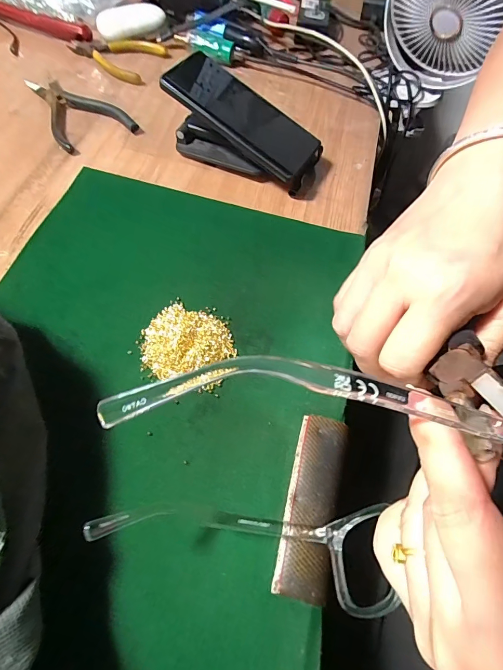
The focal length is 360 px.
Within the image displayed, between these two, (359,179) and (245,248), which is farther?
(359,179)

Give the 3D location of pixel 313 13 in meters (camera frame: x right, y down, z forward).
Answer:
(0.090, -0.467, 0.525)

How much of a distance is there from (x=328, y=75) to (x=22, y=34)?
1.405 ft

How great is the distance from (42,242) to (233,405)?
245 millimetres

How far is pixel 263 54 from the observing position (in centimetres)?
48.9

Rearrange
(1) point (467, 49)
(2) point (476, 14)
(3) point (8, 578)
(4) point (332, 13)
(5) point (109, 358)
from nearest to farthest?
(3) point (8, 578) → (5) point (109, 358) → (2) point (476, 14) → (1) point (467, 49) → (4) point (332, 13)

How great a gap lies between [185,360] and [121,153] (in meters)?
0.269

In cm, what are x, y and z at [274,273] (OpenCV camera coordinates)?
(2.1, -5.8, 34.3)

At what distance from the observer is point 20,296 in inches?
12.34

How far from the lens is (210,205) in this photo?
0.378 metres

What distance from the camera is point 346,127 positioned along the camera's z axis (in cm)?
45.5

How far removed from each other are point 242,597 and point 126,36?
648 mm

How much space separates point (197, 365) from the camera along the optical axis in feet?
0.951

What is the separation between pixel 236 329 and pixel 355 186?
23.0 centimetres

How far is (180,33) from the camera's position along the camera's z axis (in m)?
0.489

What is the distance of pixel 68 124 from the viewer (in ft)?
1.385

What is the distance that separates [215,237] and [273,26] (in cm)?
38.4

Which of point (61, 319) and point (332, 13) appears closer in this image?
point (61, 319)

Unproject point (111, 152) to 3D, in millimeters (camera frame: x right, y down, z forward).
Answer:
(-157, -205, 405)

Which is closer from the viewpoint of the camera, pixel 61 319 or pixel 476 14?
pixel 61 319

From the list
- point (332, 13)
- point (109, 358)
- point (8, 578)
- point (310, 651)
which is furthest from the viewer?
point (332, 13)

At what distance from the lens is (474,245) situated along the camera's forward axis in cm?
14.8

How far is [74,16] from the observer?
506 mm
